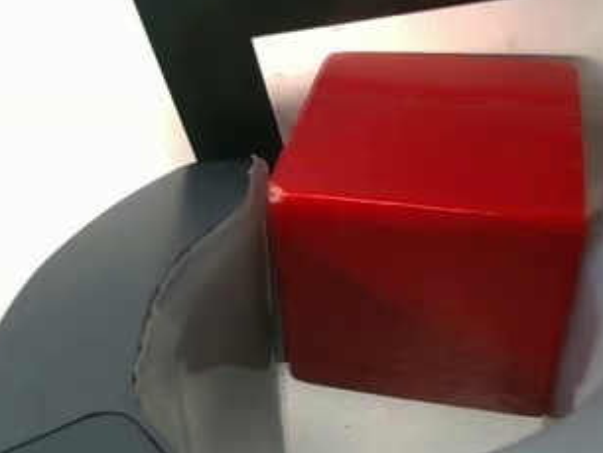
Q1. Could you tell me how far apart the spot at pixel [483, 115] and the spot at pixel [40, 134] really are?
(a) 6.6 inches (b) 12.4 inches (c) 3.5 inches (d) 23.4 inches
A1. c

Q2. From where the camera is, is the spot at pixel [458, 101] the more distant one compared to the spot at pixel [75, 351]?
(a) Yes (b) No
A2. a

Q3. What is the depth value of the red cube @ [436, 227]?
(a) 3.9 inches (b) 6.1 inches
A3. a

